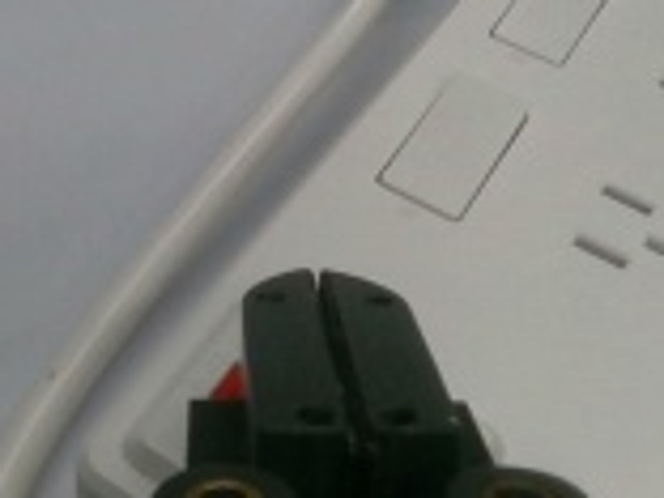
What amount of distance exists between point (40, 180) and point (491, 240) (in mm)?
79

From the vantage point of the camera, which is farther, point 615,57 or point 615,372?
point 615,57

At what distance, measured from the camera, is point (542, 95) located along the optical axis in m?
0.16

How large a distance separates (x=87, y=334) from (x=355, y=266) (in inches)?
1.63

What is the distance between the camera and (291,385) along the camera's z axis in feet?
0.27

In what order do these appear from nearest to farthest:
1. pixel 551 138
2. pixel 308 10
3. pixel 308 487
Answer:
pixel 308 487, pixel 551 138, pixel 308 10

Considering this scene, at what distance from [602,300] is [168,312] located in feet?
0.21

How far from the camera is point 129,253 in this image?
0.15 m

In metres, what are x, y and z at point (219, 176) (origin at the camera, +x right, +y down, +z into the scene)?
(-0.019, -0.012, 0.153)

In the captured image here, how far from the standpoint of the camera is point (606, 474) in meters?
0.12

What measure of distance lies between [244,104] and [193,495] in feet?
0.41

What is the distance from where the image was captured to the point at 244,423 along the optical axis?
87 mm

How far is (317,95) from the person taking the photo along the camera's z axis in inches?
6.68

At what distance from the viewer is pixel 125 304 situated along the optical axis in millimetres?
139

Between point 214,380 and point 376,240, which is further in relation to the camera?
point 376,240

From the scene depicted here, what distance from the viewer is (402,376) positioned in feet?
0.28

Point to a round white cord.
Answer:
[151, 257]

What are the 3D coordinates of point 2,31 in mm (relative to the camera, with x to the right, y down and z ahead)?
(-68, -44, 184)
